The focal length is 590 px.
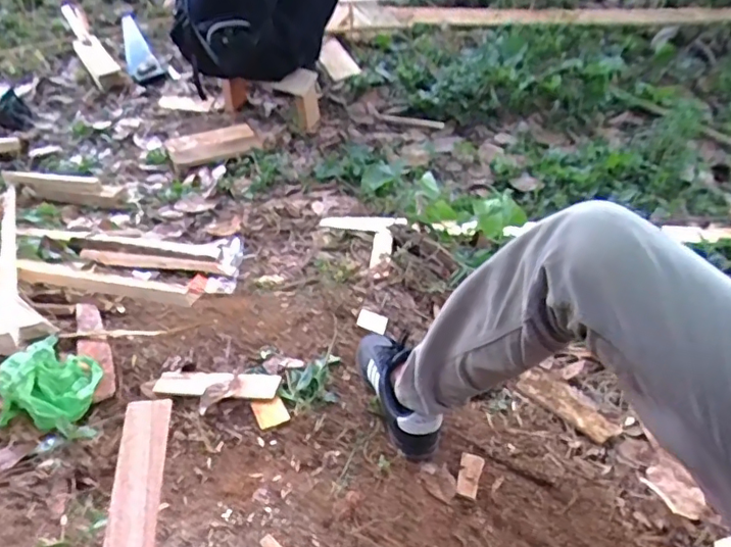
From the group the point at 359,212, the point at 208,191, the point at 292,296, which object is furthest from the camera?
the point at 208,191

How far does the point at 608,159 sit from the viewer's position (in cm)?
206.1

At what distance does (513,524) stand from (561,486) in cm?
10.3

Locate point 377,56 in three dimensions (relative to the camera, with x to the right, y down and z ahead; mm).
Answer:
(55, -1024, 2762)

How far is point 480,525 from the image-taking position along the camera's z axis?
80.5 centimetres

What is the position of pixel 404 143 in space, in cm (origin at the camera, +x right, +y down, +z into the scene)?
(15.0, -49.6, 222.7)

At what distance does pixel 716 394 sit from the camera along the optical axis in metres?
0.48

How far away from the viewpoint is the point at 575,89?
2549mm

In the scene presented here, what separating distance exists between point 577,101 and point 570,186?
75.8cm

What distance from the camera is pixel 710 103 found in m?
2.32

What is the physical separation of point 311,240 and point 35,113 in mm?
1370

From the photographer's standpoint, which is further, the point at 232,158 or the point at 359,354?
the point at 232,158

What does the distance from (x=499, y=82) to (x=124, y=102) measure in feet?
5.34

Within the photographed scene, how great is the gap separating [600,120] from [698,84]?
1.485 feet

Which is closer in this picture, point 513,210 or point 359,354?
point 359,354

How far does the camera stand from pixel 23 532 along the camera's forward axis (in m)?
0.69

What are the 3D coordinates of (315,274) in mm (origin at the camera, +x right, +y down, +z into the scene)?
(-117, 1, 1380)

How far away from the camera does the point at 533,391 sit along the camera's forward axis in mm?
1045

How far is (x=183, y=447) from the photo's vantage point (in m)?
0.91

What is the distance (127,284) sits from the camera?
102.0 centimetres

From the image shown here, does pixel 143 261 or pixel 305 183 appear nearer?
pixel 143 261

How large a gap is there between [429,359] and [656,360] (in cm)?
33.9

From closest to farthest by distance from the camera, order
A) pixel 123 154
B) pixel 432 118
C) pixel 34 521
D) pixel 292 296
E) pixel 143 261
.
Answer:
1. pixel 34 521
2. pixel 292 296
3. pixel 143 261
4. pixel 123 154
5. pixel 432 118
